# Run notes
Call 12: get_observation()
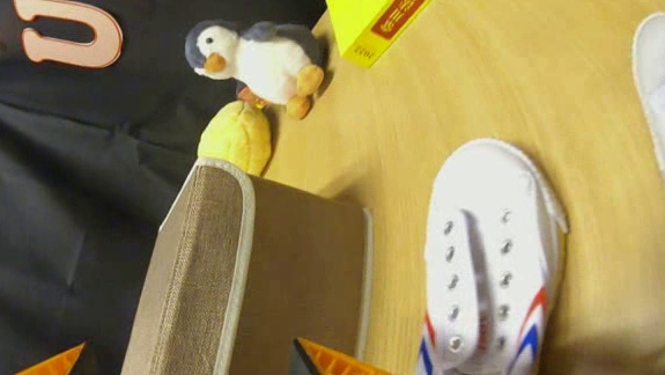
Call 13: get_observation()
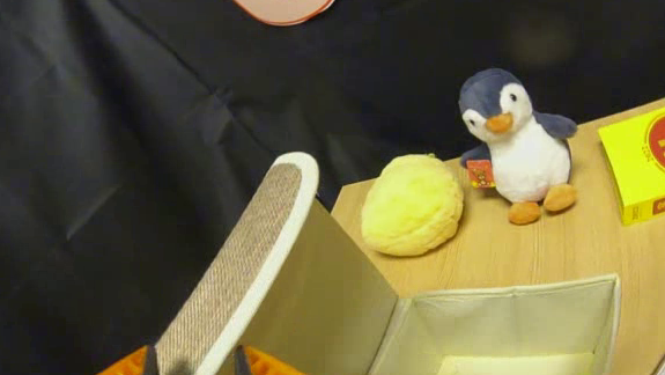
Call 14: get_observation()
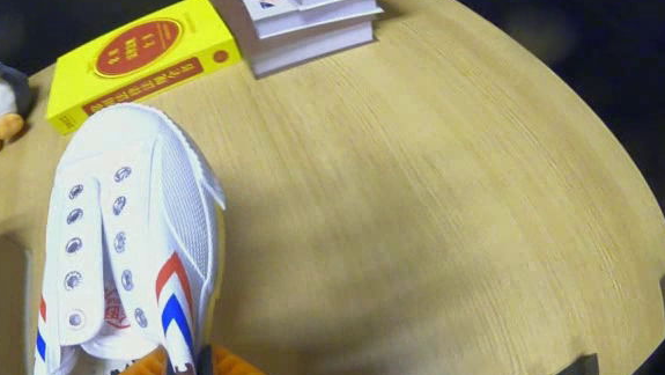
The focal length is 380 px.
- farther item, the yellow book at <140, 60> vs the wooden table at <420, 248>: The yellow book
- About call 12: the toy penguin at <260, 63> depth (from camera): 0.513 m
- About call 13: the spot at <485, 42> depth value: 0.610 m
